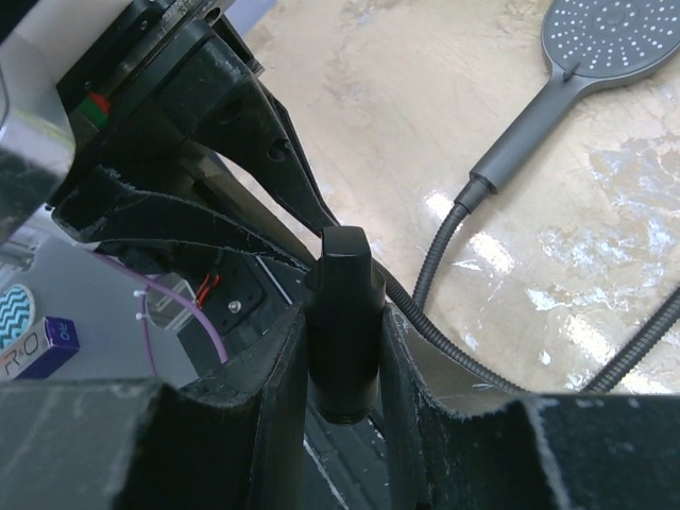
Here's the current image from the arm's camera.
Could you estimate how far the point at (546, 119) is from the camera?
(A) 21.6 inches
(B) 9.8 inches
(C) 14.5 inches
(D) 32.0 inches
(C) 14.5 inches
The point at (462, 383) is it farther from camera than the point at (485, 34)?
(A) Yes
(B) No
(B) No
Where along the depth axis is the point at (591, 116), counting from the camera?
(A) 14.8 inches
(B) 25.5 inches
(A) 14.8 inches
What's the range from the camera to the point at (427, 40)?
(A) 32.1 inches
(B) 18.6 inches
(B) 18.6 inches
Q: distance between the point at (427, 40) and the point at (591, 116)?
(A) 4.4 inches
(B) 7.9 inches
(B) 7.9 inches
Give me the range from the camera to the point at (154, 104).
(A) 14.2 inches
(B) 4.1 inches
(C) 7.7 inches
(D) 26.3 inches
(B) 4.1 inches
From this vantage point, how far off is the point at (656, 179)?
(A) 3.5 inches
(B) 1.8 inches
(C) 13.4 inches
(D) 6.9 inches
(C) 13.4 inches
